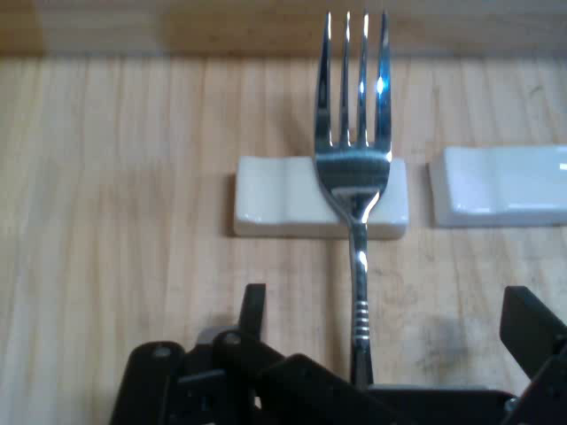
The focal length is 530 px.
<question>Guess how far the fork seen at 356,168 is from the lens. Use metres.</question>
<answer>It's roughly 0.221 metres from the lens.</answer>
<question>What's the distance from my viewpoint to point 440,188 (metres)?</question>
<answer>Looks like 0.233 metres.</answer>
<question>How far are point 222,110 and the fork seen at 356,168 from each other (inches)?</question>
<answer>The distance is about 3.0 inches.</answer>
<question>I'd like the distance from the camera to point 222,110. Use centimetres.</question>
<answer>Maybe 25.7 centimetres.</answer>
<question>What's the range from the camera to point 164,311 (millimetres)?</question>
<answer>Point 164,311 sits about 222 millimetres away.</answer>
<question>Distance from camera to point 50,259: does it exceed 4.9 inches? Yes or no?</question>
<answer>Yes.</answer>
